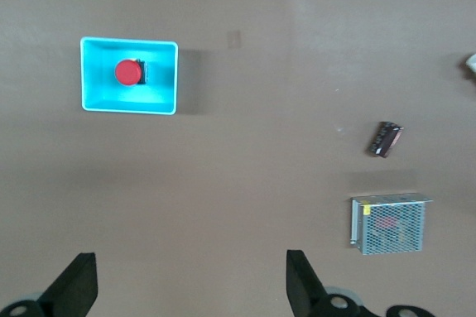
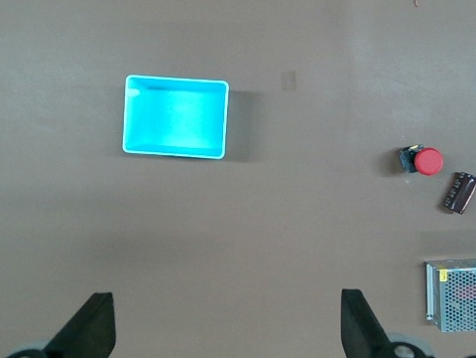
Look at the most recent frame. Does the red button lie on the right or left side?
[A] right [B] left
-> [A] right
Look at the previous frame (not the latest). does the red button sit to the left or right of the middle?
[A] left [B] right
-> [A] left
